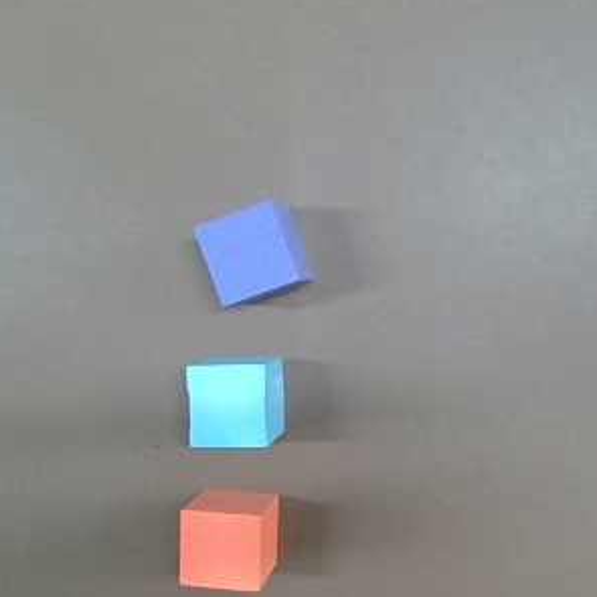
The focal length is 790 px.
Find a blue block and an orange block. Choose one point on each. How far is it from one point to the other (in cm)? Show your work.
Blue block: at (251, 247), depth: about 55.2 cm
Orange block: at (229, 527), depth: about 59.3 cm
Difference in the image plane: about 20.6 cm
Depth difference = 59.3 - 55.2 = 4.1 cm
Total distance = sqrt(difference in the image plane^2 + depth difference^2) = sqrt(20.6^2 + 4.1^2) = 21.0 cm
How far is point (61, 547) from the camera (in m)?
0.666
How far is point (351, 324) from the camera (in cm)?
61.9
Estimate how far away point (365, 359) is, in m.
0.622
